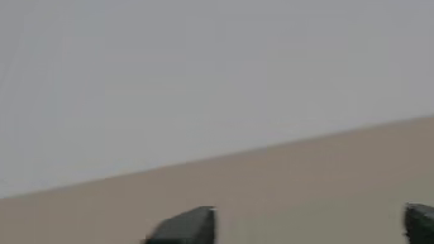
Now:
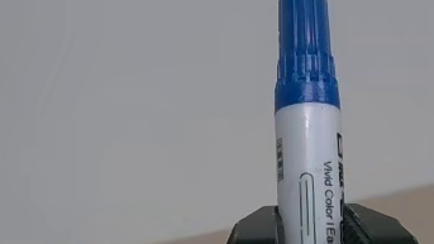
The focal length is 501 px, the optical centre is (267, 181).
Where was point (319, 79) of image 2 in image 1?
moved
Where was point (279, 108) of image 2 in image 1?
moved
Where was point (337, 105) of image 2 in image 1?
moved
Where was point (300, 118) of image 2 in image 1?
moved
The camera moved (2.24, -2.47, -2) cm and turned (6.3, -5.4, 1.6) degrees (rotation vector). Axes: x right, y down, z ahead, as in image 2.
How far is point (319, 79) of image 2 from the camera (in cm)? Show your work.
Match in image 1: it moved, so can't triangulate
Estimated depth ≈ 9.7 cm
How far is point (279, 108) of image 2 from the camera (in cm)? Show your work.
Match in image 1: it moved, so can't triangulate
Estimated depth ≈ 9.8 cm
